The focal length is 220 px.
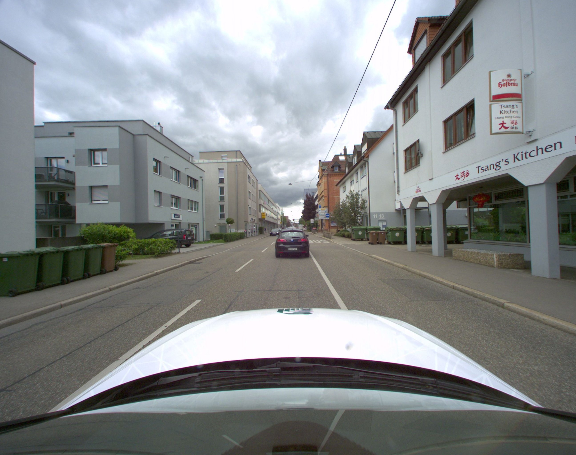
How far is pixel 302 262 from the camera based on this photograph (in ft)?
29.4

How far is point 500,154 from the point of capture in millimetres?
6484

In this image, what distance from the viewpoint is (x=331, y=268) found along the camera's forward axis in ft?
26.0

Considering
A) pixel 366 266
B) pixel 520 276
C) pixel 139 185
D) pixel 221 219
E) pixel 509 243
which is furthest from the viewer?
pixel 221 219

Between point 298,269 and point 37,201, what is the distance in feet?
41.7

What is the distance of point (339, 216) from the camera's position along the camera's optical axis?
1161 inches

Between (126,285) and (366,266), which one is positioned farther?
(366,266)

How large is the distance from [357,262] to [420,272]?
105 inches

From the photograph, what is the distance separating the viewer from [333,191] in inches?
1628

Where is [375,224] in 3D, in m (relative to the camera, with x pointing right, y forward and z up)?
(8.93, 21.73, 0.32)

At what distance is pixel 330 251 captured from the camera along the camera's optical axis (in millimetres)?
13474

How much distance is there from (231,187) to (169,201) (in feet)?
43.8

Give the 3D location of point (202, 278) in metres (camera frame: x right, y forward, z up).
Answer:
(-2.70, 6.91, -1.60)

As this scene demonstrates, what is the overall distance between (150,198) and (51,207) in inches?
255

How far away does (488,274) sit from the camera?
5.97 meters

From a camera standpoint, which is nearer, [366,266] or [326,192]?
[366,266]

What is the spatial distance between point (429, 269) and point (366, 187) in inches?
687

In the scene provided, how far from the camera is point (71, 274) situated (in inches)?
262

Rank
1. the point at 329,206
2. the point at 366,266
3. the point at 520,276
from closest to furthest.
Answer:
the point at 520,276, the point at 366,266, the point at 329,206

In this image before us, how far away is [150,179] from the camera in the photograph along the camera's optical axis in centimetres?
1845

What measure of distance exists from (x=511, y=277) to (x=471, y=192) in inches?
270

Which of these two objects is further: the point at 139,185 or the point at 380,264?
the point at 139,185

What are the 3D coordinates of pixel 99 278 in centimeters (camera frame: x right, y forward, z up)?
(-605, 707, -162)
